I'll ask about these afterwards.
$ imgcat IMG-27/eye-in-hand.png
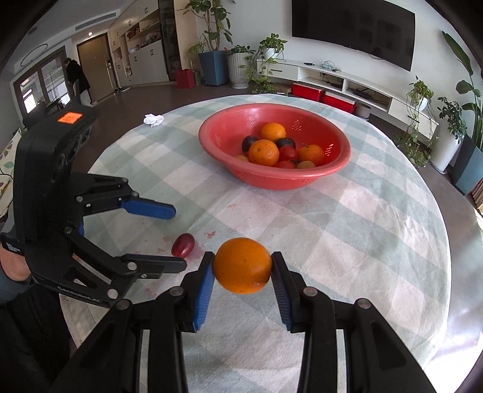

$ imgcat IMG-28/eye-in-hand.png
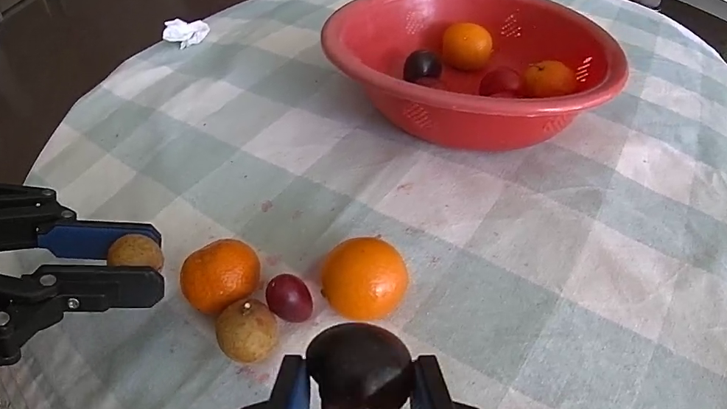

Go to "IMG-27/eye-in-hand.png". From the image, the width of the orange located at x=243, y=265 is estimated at 0.04 m.
